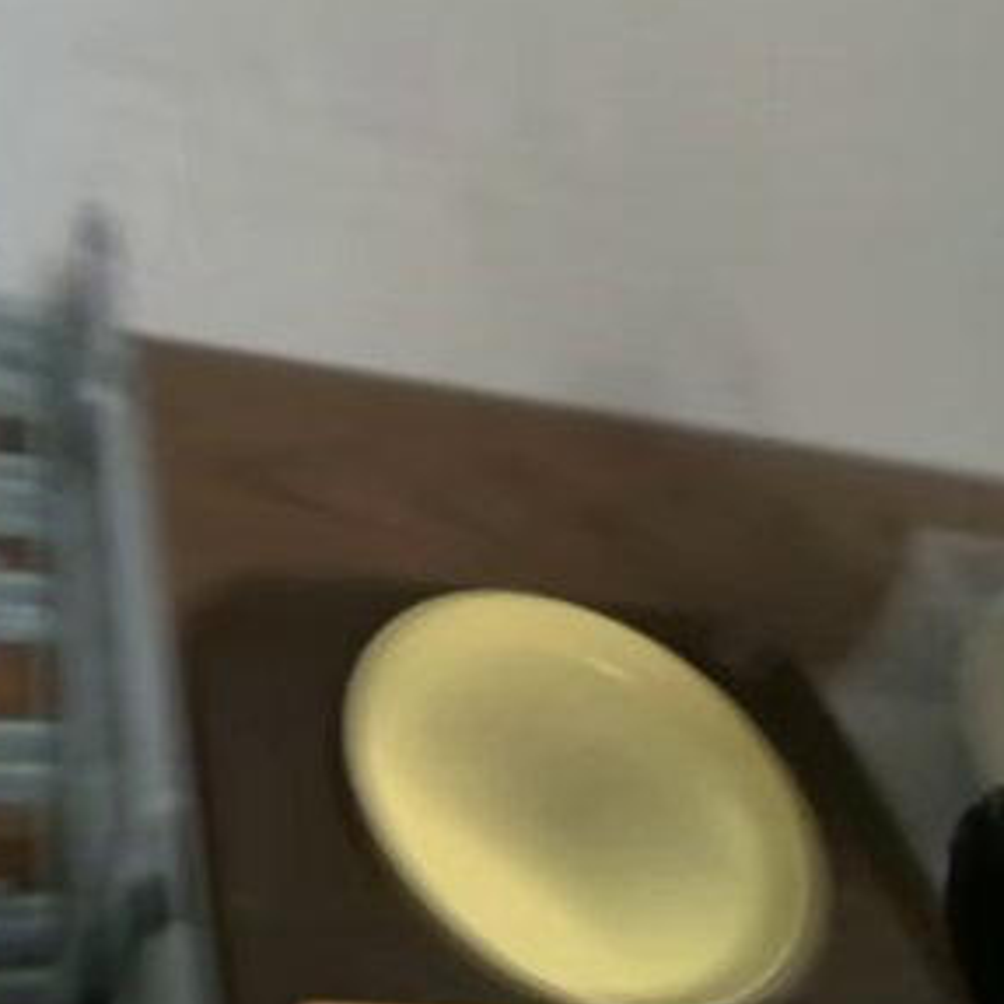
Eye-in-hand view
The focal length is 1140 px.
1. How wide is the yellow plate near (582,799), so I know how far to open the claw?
Around 18.8 cm across.
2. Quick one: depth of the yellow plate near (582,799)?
It's about 44.1 cm away.
